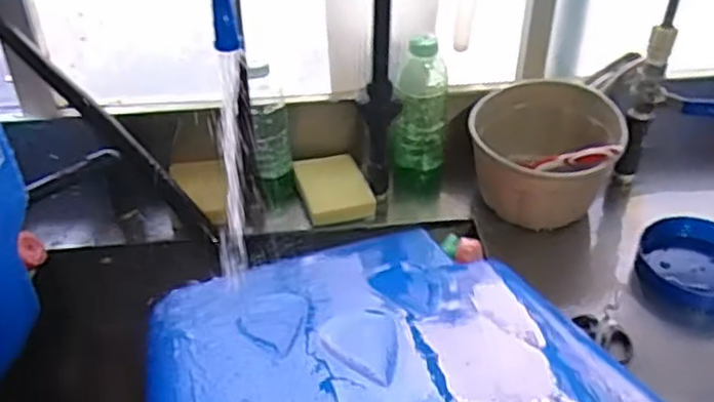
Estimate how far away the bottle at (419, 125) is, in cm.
87.1
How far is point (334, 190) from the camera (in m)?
0.887
